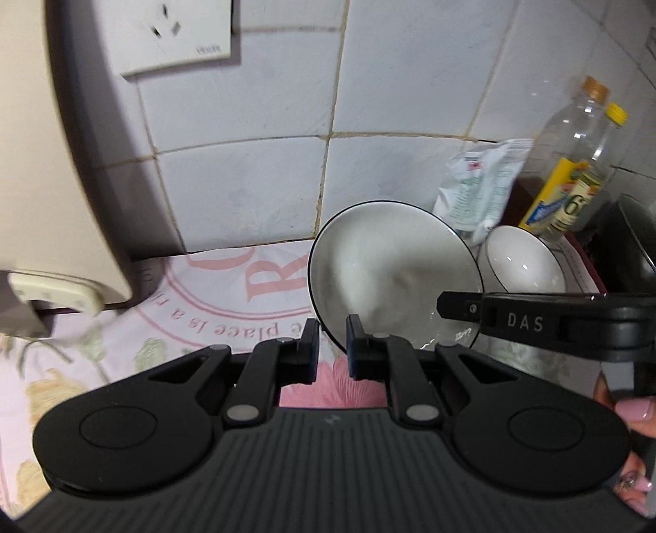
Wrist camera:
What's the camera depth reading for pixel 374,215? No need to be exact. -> 21 centimetres.
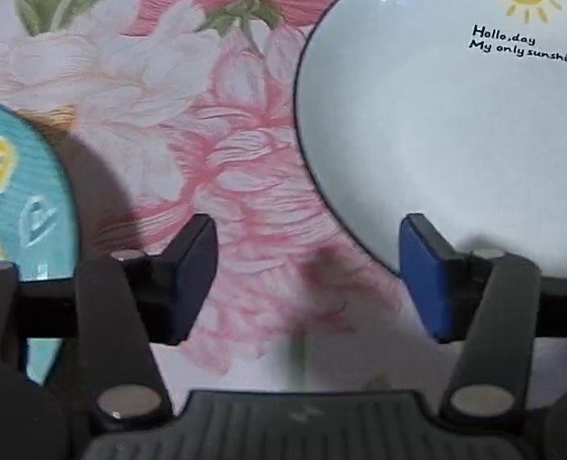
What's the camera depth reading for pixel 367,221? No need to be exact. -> 21 centimetres.
